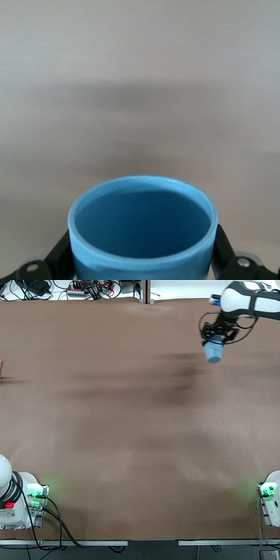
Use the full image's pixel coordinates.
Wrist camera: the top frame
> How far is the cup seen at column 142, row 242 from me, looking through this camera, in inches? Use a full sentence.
From the lens, the cup seen at column 142, row 242 is about 7 in away.
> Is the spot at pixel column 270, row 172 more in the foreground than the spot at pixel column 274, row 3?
No.
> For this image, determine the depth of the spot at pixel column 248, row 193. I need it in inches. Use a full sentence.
Along the camera's viewing axis, the spot at pixel column 248, row 193 is 11 in out.
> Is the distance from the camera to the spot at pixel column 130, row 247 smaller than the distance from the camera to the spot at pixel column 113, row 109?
Yes.
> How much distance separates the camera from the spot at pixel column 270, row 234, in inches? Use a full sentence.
From the viewpoint of this photo, the spot at pixel column 270, row 234 is 12 in away.
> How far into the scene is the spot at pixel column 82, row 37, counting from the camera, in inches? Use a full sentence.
From the lens, the spot at pixel column 82, row 37 is about 12 in away.
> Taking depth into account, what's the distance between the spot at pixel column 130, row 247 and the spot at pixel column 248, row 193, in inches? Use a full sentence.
Measured point to point, the spot at pixel column 130, row 247 and the spot at pixel column 248, row 193 are 7 in apart.
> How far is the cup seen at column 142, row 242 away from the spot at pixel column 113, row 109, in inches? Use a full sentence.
As the crow flies, the cup seen at column 142, row 242 to the spot at pixel column 113, row 109 is 7 in.
